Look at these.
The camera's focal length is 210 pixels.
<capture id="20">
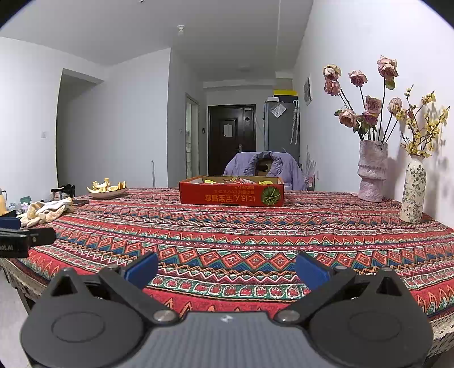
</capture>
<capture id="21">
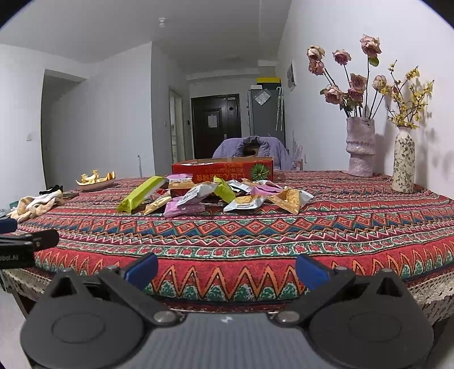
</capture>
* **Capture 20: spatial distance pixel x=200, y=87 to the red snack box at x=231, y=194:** 4.55m
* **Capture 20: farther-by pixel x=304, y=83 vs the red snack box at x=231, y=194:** 1.73m
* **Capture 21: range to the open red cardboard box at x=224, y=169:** 0.63m
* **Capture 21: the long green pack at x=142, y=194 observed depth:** 0.44m
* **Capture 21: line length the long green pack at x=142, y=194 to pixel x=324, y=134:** 1.48m
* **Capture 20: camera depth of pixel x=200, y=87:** 4.27m
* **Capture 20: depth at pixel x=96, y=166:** 3.25m
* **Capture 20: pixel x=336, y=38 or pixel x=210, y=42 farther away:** pixel x=210, y=42
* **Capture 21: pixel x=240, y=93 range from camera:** 4.55m
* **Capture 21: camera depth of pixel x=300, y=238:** 0.24m
